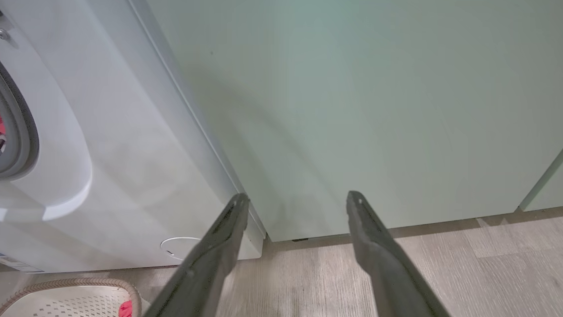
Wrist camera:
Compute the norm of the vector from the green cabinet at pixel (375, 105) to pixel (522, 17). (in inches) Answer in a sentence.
Taking depth into account, the green cabinet at pixel (375, 105) and pixel (522, 17) are 5.1 in apart.
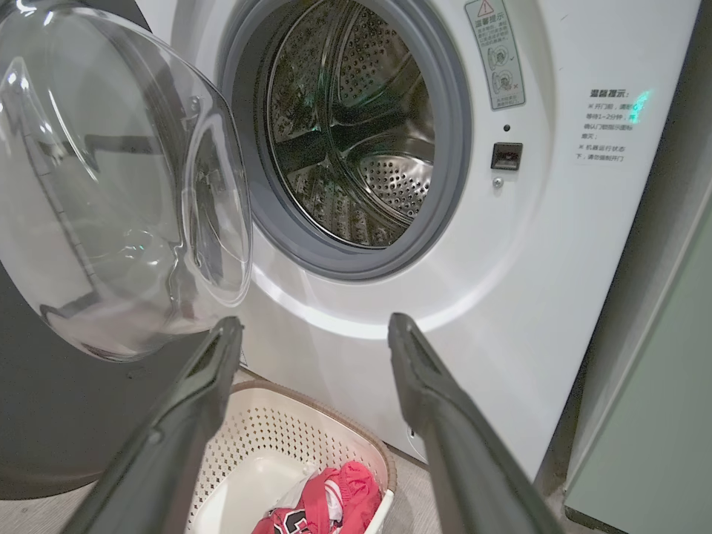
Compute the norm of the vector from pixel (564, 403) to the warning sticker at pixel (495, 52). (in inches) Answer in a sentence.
Taking depth into account, pixel (564, 403) and the warning sticker at pixel (495, 52) are 13.3 in apart.
